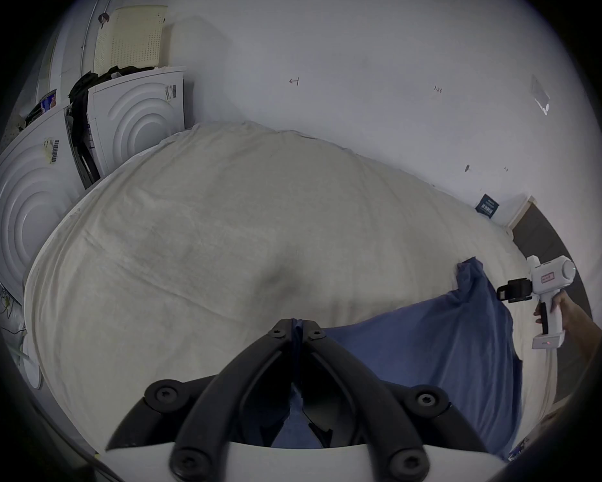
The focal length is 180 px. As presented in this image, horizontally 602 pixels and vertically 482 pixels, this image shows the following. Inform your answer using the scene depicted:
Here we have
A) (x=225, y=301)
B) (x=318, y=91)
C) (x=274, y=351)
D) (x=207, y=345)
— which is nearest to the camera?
(x=274, y=351)

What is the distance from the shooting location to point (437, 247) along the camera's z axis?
0.38 m

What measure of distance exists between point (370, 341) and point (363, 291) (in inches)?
3.02

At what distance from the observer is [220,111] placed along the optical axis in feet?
2.65

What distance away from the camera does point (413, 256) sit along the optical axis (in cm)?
33.7

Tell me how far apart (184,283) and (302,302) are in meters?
0.16

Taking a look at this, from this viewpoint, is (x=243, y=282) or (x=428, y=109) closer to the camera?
(x=243, y=282)

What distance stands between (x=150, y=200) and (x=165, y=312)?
0.26 metres

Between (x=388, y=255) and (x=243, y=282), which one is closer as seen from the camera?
(x=243, y=282)

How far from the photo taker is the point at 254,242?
284 mm

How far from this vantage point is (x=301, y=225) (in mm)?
330

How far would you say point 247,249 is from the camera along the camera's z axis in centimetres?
27.3

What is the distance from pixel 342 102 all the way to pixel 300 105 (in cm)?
20.1

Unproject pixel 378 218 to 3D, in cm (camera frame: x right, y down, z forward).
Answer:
(17.9, -5.1, 40.0)

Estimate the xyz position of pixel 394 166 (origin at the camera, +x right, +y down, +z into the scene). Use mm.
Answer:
(473, -375, 807)

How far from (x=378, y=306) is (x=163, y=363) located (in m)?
0.30

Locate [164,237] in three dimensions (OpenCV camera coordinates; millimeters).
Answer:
(-227, -5, 252)

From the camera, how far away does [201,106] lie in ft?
2.61

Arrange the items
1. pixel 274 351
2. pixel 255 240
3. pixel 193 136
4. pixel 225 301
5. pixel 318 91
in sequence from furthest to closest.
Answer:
pixel 318 91 > pixel 193 136 > pixel 255 240 > pixel 225 301 > pixel 274 351

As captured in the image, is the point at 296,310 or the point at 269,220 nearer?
the point at 296,310

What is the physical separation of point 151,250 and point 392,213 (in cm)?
52.9

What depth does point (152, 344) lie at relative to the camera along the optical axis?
0.15 metres

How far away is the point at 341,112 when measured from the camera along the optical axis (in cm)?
70.4
